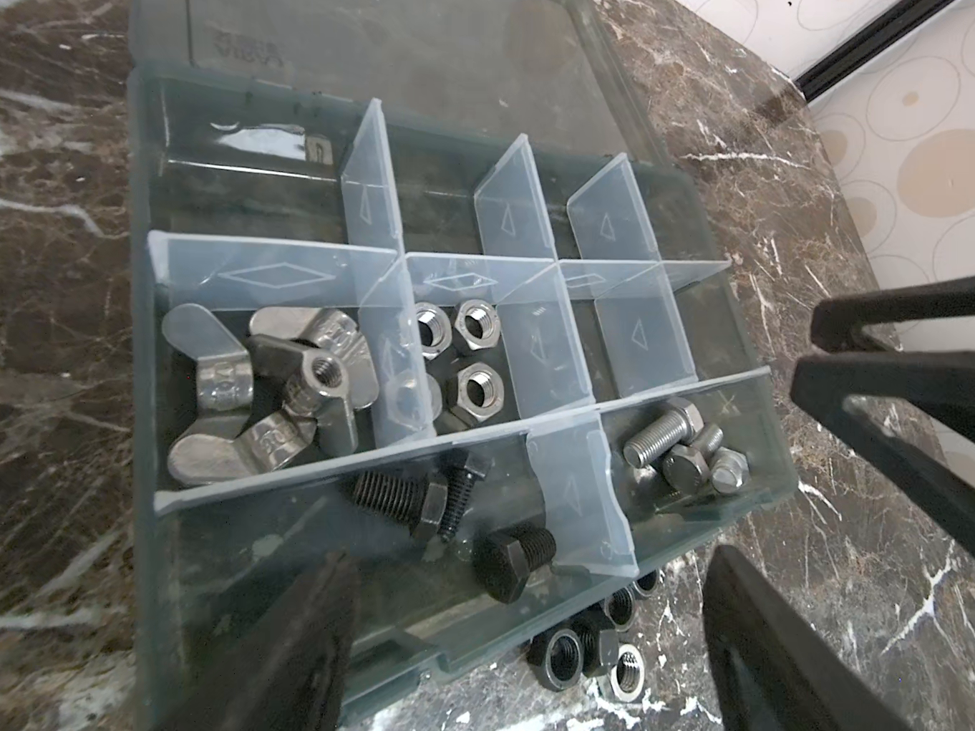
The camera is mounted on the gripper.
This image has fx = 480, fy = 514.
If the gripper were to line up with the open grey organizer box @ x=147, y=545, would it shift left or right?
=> left
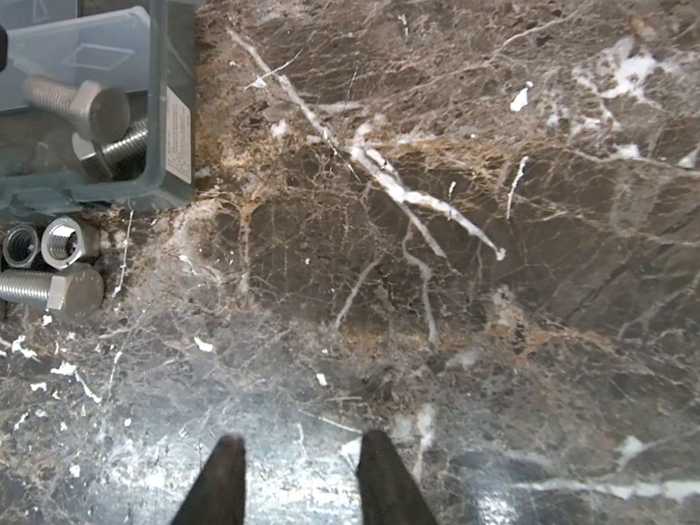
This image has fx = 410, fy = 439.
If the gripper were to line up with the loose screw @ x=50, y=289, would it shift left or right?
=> left
